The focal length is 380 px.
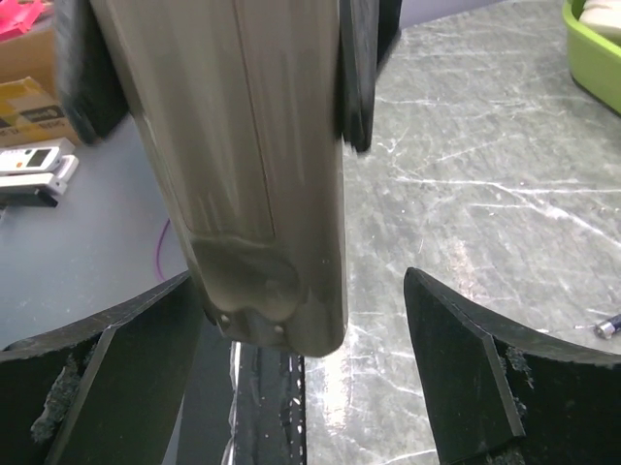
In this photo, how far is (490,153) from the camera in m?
0.431

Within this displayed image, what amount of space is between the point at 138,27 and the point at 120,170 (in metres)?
0.603

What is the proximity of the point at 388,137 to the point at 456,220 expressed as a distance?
15.2 cm

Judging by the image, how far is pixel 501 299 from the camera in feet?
1.119

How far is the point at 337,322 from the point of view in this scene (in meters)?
0.115

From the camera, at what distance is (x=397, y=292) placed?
371mm

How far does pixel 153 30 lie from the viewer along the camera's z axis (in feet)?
0.215

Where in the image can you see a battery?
[607, 326]

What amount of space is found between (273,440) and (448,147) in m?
0.362

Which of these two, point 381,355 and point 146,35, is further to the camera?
point 381,355

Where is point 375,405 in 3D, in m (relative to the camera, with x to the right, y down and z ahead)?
(0.049, 0.148, 0.321)

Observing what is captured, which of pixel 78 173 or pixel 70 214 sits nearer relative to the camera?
pixel 70 214

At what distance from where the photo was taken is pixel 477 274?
0.359 meters

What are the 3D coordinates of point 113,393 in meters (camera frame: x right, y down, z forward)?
(-0.045, 0.036, 0.082)

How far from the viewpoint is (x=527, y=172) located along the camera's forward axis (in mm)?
405

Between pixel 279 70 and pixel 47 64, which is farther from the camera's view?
pixel 47 64

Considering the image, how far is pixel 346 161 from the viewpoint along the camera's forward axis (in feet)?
1.588

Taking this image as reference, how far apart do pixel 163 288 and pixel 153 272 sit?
37.9cm
